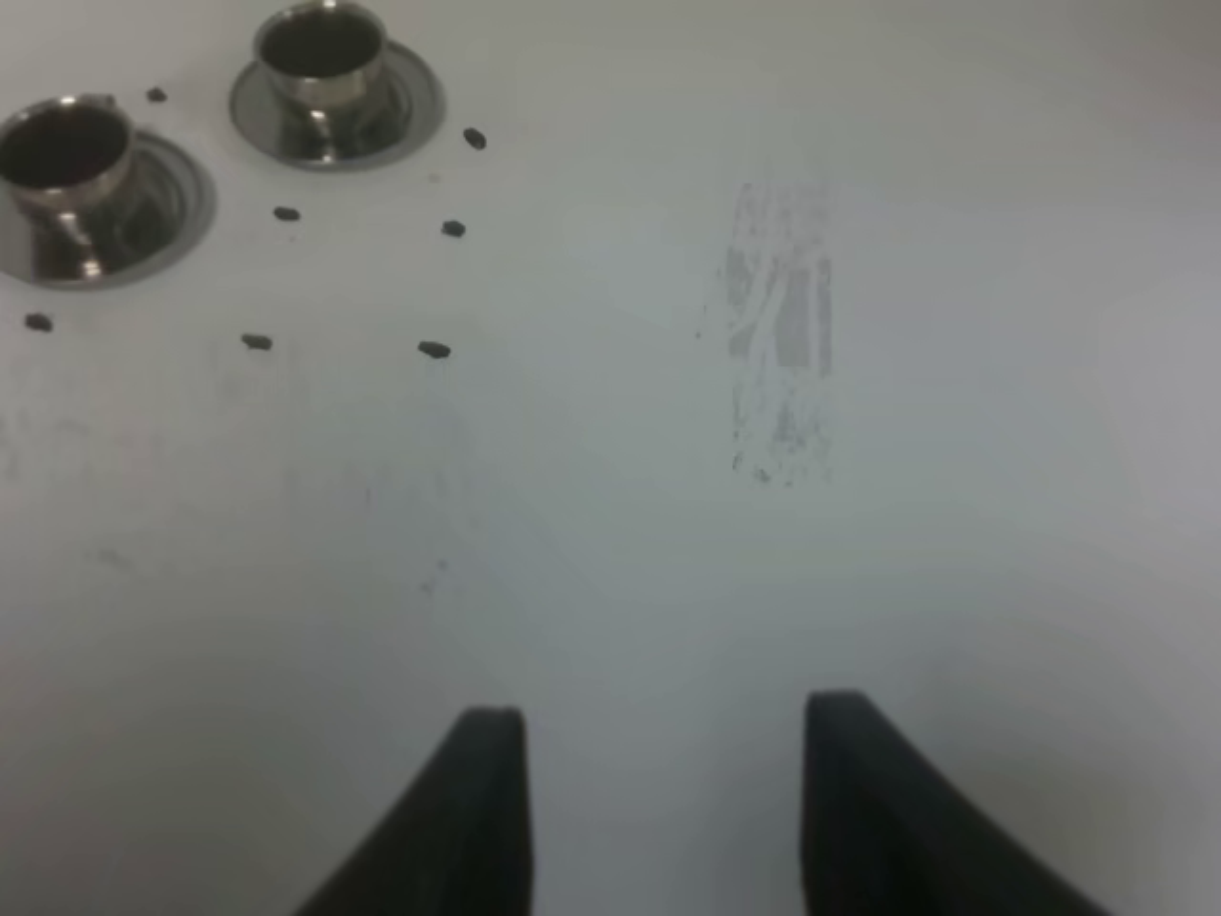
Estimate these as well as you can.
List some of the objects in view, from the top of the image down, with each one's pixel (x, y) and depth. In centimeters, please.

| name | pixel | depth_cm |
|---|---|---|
| metal cup | [323, 62] | 53.1 |
| metal saucer | [411, 113] | 54.2 |
| metal cup | [65, 155] | 48.4 |
| metal saucer | [174, 207] | 49.9 |

